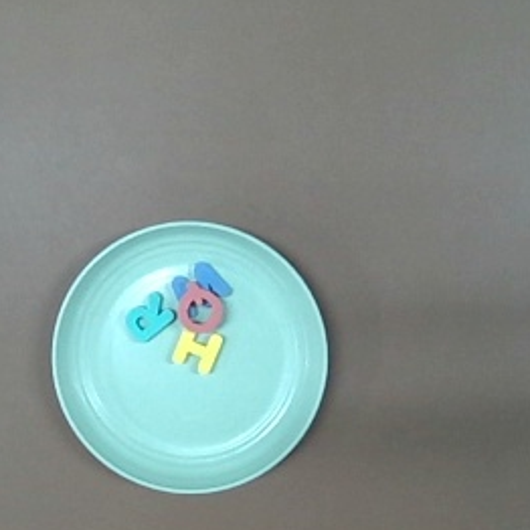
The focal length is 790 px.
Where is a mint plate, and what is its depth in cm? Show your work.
Pixel: (253, 413)
Endpoints: (51, 358), (328, 358)
Size in the image = 328 − 51 = 277 px
Real size ≈ 20.1 cm
Depth = focal length × real size / size in the image = 790 × 20.1 / 277 = 57.3 cm
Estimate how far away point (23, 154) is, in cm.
58.0
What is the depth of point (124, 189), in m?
0.581
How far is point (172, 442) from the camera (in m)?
0.597
